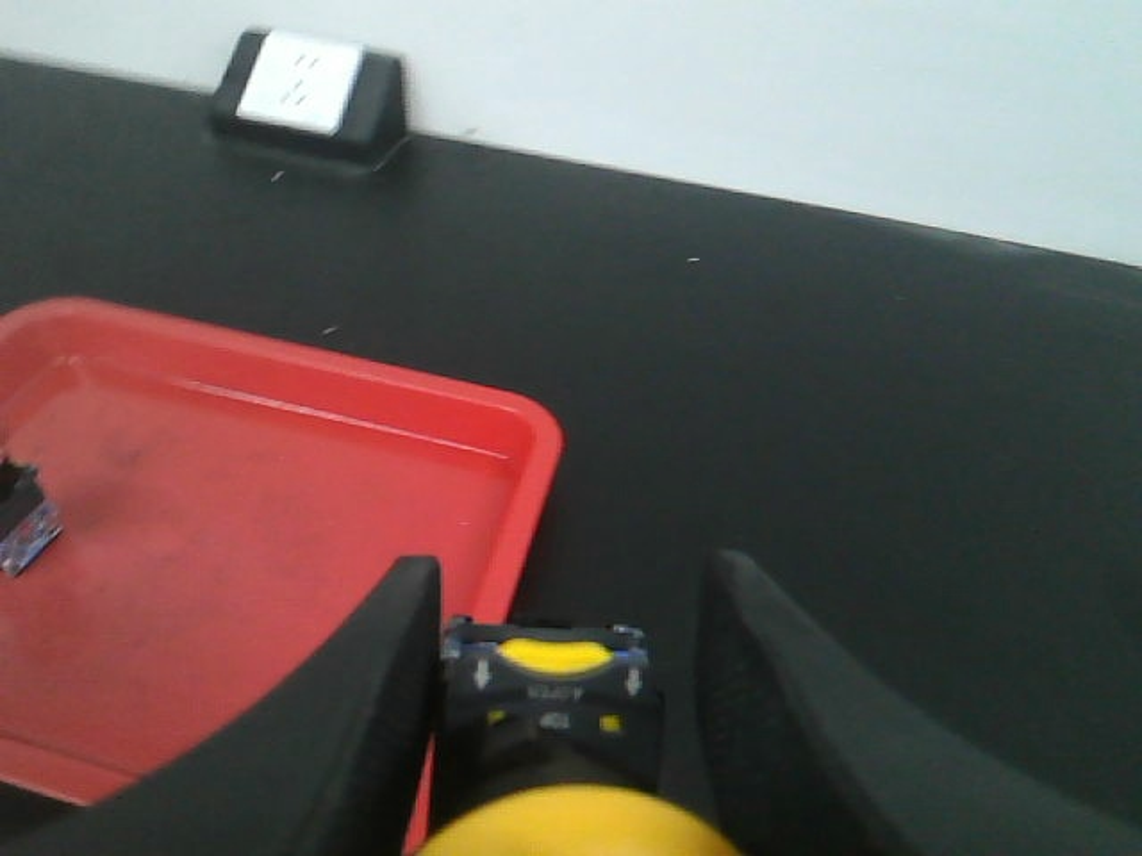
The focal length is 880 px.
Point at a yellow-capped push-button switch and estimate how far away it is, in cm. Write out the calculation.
Position in the image: (554, 658)
Endpoints: (500, 655), (609, 659)
Size in the image = sqrt((609 - 500)**2 + (659 - 655)**2) = 109 px
Actual size ~ 1.4 cm
Distance = focal length * actual size / size in the image = 880 * 1.4 / 109 = 11.3 cm
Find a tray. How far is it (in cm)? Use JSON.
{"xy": [239, 480], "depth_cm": 47.7}
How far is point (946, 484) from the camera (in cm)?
53.0
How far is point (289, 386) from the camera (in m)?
0.517
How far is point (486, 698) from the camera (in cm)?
10.6
